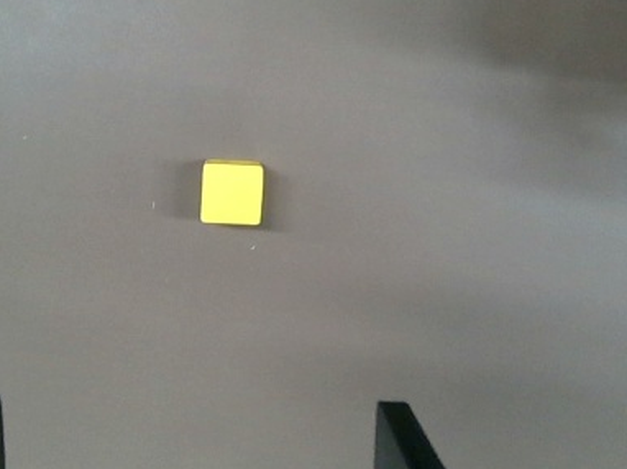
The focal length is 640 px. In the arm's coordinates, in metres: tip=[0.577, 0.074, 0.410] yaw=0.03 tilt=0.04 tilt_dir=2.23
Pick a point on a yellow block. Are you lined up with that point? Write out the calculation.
Yellow block: at (230, 184)
Going straight down, the gripper lands at: (230, 221)
Gap right in the image ≈ 0.000 m
Gap up in the image ≈ 0.031 m
Image right, in the arm's axes = (cos(yaw), sin(yaw)) = (cos(0.03), sin(0.03)) = (1.000, 0.030)
Image up, in the arm's axes = (-sin(yaw), cos(yaw)) = (-0.030, 1.000)
Move = gap right × image right + gap up × image up = 0.000 × (1.000, 0.030) + 0.031 × (-0.030, 1.000) = (-0.001, 0.031) m
New position = tip + move = (0.577, 0.074) + (-0.001, 0.031) = (0.576, 0.105) m
Distance to move = √((-0.001)² + 0.031²) = 0.031 m
Lined up (within 0.02 m)? 0.031 ≥ 0.02, so no
